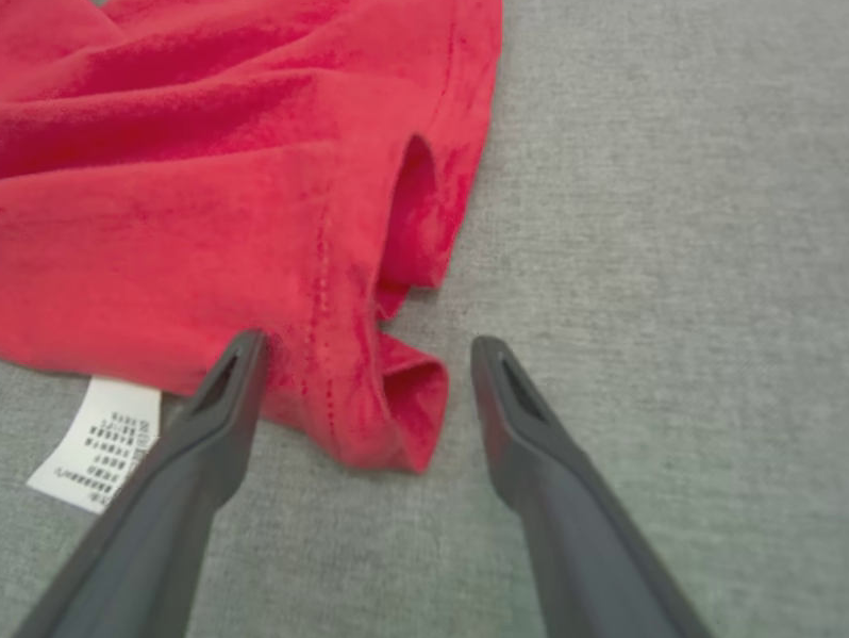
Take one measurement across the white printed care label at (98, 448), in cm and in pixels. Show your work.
Actual size ≈ 3.0 cm
Opposite edges: (65, 502), (138, 386)
Size in pixels = √((138 − 65)² + (502 − 386)²) = 137 px
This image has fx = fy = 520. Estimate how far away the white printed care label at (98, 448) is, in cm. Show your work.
Distance = focal length × actual size / size in pixels = 520 × 3.0 / 137 = 11.4 cm
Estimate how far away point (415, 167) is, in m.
0.116
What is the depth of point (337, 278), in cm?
9.9
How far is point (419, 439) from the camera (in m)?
0.103
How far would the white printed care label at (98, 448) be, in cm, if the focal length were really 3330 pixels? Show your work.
Distance = focal length × actual size / size in pixels = 3330 × 3.0 / 137 = 72.9 cm
